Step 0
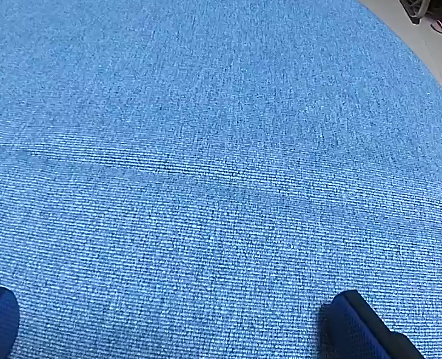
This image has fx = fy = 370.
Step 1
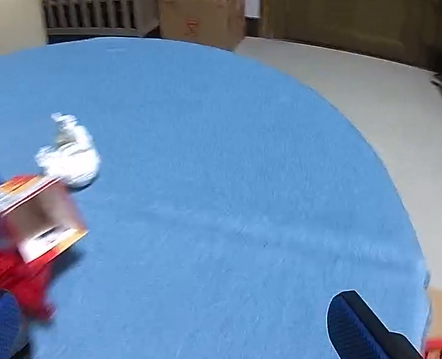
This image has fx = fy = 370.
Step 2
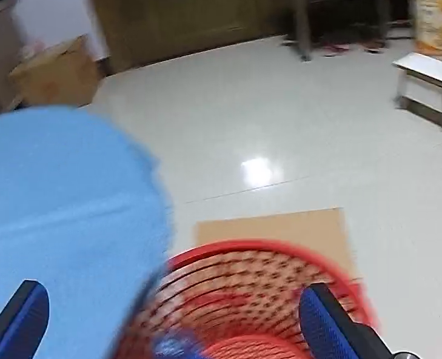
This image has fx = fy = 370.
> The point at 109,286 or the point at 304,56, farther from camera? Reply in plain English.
Probably the point at 304,56.
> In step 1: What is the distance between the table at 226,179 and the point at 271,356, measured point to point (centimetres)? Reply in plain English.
They're about 17.4 centimetres apart.
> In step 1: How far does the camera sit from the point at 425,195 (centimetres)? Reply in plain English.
That's 125.0 centimetres.
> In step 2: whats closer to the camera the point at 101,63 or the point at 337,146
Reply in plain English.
I'd say the point at 337,146.
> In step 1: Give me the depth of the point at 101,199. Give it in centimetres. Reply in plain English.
About 32.1 centimetres from the camera.
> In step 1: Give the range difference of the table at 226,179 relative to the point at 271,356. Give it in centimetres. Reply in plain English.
13.2 centimetres farther.
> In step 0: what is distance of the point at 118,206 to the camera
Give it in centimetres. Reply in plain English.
Approximately 13.4 centimetres.
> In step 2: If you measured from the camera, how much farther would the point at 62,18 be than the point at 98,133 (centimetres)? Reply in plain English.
Looks like 175.5 centimetres.
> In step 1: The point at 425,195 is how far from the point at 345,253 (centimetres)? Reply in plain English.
My estimate is 118.0 centimetres.
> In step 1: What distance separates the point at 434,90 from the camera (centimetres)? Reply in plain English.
Roughly 196.4 centimetres from the viewpoint.
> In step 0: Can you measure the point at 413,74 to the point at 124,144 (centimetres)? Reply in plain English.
About 18.7 centimetres apart.
